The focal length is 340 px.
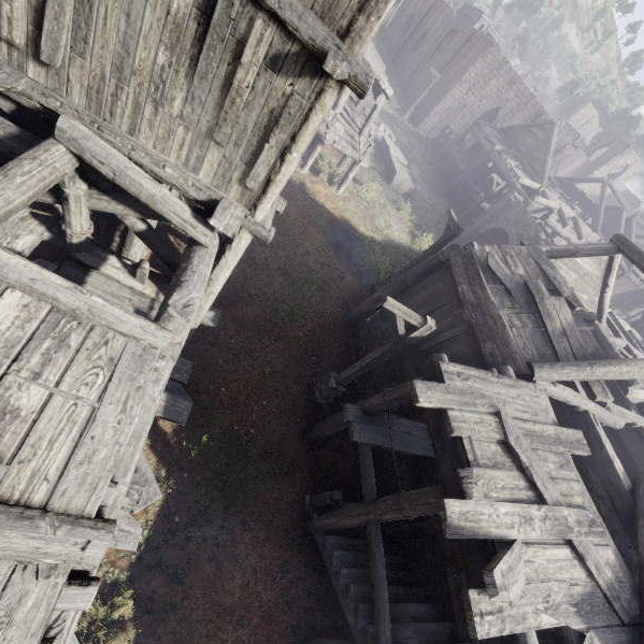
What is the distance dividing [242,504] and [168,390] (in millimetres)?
3447

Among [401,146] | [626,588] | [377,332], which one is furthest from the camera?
[401,146]

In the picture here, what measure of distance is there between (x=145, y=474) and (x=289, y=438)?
445 centimetres

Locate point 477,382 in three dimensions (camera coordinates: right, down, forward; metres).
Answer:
(3.15, 1.22, 7.04)

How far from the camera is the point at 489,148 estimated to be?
91.5 feet

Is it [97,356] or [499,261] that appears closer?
[97,356]

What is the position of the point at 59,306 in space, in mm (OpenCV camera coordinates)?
(-2939, -170, 3787)

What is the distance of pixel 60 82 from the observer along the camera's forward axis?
468 centimetres

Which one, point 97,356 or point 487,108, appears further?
point 487,108

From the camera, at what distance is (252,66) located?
446 cm

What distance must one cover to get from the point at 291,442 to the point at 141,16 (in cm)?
934

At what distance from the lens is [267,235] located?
6.35 metres

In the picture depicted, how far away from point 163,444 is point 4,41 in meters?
7.31

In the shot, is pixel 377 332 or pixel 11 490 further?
pixel 377 332

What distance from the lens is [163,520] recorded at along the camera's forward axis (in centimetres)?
717

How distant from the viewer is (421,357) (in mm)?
10644

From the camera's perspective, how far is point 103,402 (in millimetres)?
3701

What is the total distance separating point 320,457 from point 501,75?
40.4 meters

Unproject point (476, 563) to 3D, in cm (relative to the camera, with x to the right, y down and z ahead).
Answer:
(237, 371, 535)

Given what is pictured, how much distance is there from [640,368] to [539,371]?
233 centimetres

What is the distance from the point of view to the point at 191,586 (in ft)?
22.6

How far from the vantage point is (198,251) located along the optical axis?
600cm

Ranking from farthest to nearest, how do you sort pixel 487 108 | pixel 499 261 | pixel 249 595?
pixel 487 108
pixel 499 261
pixel 249 595
